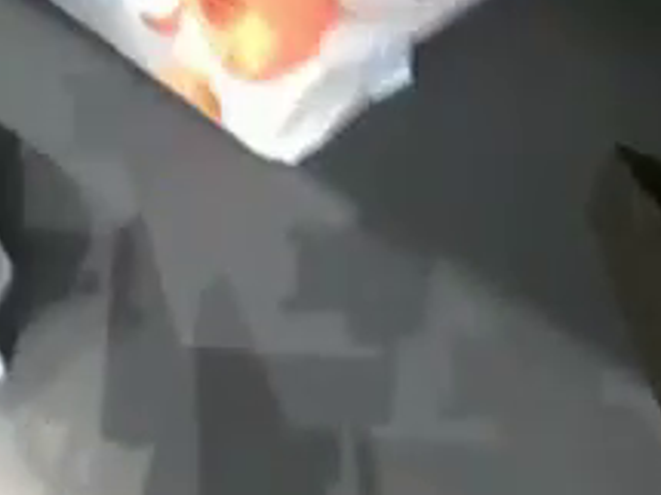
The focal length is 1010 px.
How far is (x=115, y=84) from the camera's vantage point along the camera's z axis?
0.993ft

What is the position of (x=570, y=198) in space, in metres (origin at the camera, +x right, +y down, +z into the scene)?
(0.069, -0.015, 0.329)

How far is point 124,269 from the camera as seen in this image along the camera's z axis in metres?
0.287

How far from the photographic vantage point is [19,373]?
0.891 feet

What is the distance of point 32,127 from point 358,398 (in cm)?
12.2

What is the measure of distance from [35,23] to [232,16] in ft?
0.279

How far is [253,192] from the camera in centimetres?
30.4

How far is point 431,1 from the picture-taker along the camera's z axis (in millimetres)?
226

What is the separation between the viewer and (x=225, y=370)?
0.286 metres

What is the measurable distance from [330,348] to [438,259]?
0.141 feet

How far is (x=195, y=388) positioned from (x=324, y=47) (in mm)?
101

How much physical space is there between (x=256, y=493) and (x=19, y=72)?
0.463 feet

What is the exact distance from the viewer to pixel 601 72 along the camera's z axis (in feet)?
1.131

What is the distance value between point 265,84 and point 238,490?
0.355 feet

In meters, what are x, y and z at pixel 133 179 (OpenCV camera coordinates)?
(-0.058, -0.020, 0.295)

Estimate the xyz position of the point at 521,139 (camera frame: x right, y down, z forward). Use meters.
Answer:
(0.056, -0.033, 0.331)

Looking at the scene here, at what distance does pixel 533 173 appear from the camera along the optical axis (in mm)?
328

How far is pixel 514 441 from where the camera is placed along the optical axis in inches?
11.91
